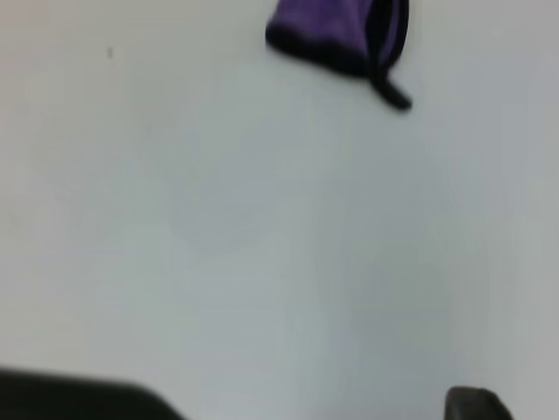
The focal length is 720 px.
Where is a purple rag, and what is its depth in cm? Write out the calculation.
Position in the image: (339, 19)
Edges: (266, 30), (405, 30)
Span in pixels = 405 - 266 = 139 px
True span ≈ 10.5 cm
Depth = focal length * true span / span in pixels = 720 * 10.5 / 139 = 54.4 cm
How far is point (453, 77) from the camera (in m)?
0.541
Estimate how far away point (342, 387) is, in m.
0.459
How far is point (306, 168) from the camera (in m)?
0.515
